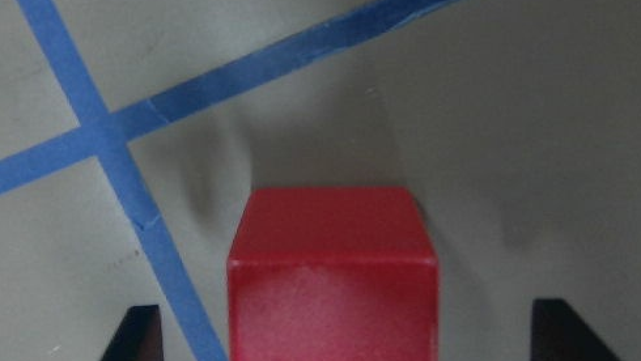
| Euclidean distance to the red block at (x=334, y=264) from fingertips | 1 in |
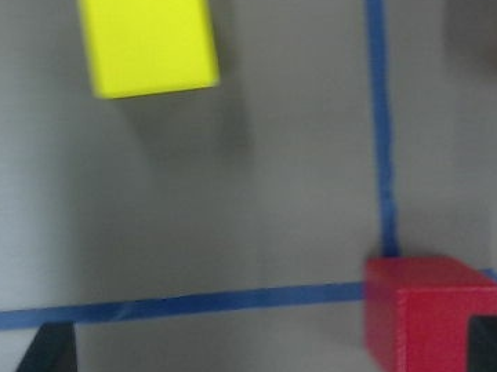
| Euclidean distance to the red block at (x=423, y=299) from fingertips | 6 in |
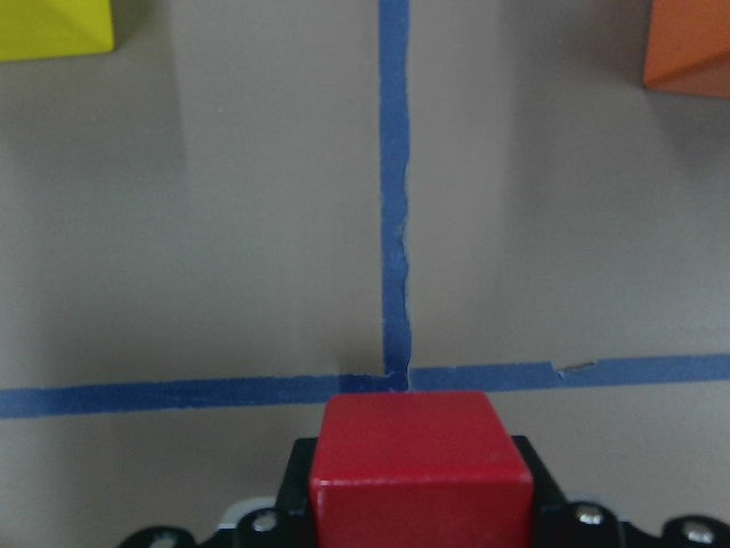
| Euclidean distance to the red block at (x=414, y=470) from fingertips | 2 in |
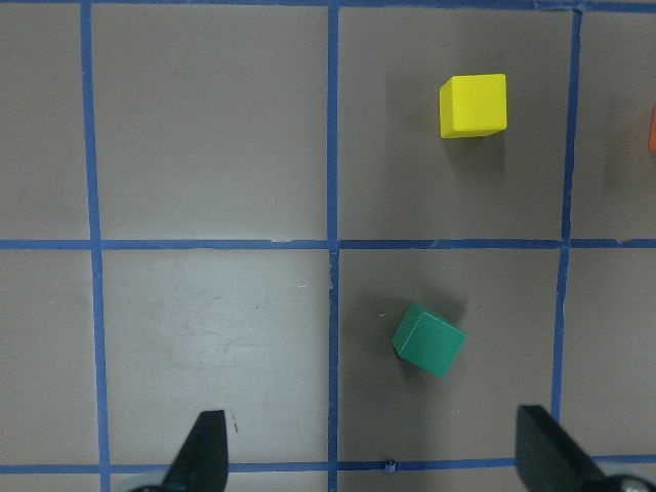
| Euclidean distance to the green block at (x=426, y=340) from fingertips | 12 in |
